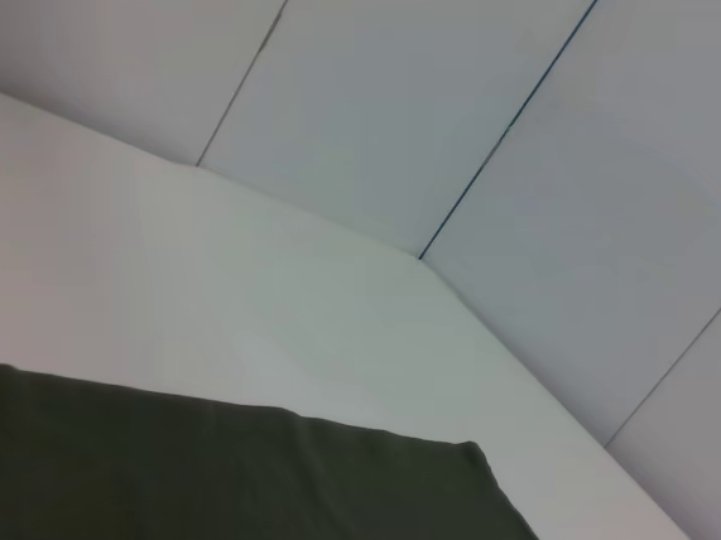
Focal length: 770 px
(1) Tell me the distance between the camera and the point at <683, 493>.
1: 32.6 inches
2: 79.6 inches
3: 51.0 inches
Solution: 1
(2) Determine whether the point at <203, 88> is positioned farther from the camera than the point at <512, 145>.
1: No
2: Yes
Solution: 1
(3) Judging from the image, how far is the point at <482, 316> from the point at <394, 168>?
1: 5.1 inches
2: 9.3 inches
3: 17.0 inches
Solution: 2
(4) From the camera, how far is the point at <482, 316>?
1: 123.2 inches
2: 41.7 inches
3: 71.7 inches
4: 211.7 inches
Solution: 2
